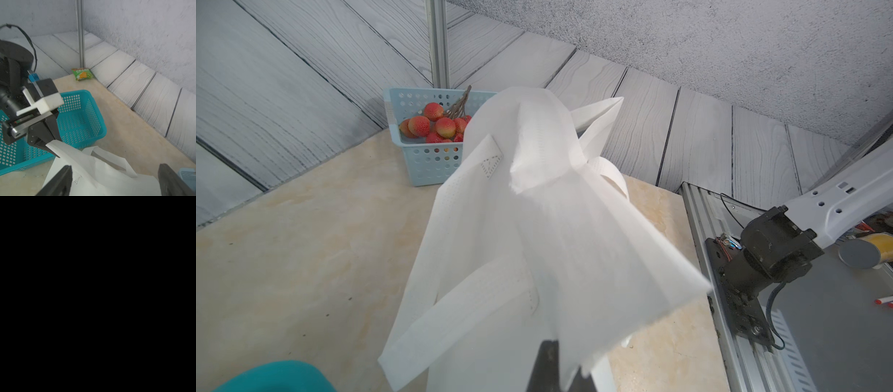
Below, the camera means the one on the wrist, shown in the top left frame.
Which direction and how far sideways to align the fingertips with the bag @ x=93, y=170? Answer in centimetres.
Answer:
4 centimetres to the left
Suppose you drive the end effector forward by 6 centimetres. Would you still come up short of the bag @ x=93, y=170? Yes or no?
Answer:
yes
